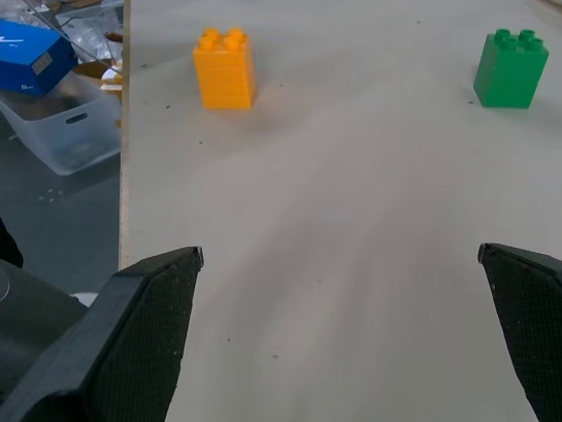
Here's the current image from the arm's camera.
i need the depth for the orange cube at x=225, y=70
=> That's 250 mm.
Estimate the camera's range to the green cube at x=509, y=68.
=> I'd estimate 255 mm.
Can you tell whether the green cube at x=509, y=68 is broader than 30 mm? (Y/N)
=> Y.
